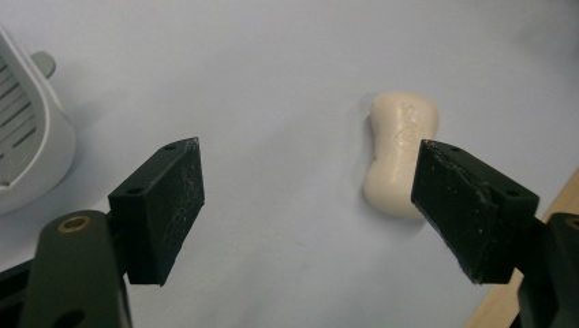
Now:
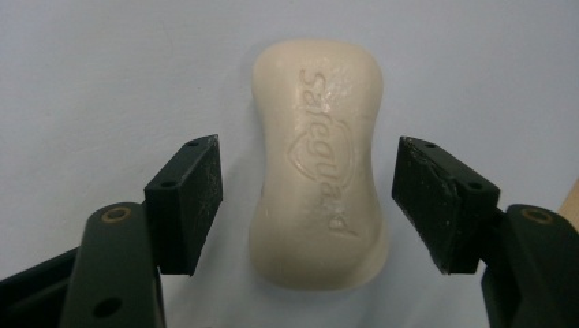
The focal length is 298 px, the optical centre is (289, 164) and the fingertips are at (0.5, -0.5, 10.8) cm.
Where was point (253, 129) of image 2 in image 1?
[364, 133]
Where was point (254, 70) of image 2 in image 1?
[374, 101]
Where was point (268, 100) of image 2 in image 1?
[382, 114]
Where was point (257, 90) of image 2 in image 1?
[374, 111]
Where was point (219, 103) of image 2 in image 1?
[347, 117]
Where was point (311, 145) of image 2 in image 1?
[406, 136]
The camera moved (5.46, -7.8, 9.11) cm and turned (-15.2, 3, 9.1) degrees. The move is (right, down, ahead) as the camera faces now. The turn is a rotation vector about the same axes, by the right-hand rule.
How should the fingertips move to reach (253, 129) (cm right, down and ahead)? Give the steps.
Match in image 1: (364, 133)
Lens distortion: small
Corrected for the turn = (364, 133) rotated by (15.2, -3, -9.1) degrees = (340, 39)
Disparity in y = 39 - 129 = -90 px
Pixels from centre = 39 - 164 = -125 px
Depth = (focal length × move down - pixels from centre × move ahead) / disparity = (298 × (-7.8) - (-125) × 9.11) / (-90) = (-2324.4 - (-1138.75)) / (-90) = -1185.65 / (-90) = 13.2 cm
Right of the camera = (x - centre x) × depth / focal length = (253 - 289) × 13.2 / 298 = -1.6 cm
Down from the camera = (y - centre y) × depth / focal length = (129 - 164) × 13.2 / 298 = -1.6 cm
From the fingertips = (right, down, depth) - fingertips = (-1.6, -1.6, 13.2) - (0.5, -0.5, 10.8) = (-2.1, -1.1, 2.4) cm
If I closed now, would that point be between the fingertips? no
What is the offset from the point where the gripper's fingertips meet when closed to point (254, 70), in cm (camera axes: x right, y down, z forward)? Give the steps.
Match in image 1: (374, 101)
Lens distortion: small
Corrected for the turn = (374, 101) rotated by (15.2, -3, -9.1) degrees = (347, 0)
Disparity in x = 347 - 254 = 93 px
Pixels from centre = 347 - 289 = 58 px
Depth = (focal length × move right - pixels from centre × move ahead) / disparity = (298 × 5.46 - 58 × 9.11) / 93 = (1627.08 - 528.38) / 93 = 1098.7 / 93 = 11.8 cm
Right of the camera = (x - centre x) × depth / focal length = (254 - 289) × 11.8 / 298 = -1.4 cm
Down from the camera = (y - centre y) × depth / focal length = (70 - 164) × 11.8 / 298 = -3.7 cm
From the fingertips = (right, down, depth) - fingertips = (-1.4, -3.7, 11.8) - (0.5, -0.5, 10.8) = (-1.9, -3.2, 1.0) cm
If I closed now, would that point be between the fingertips? no
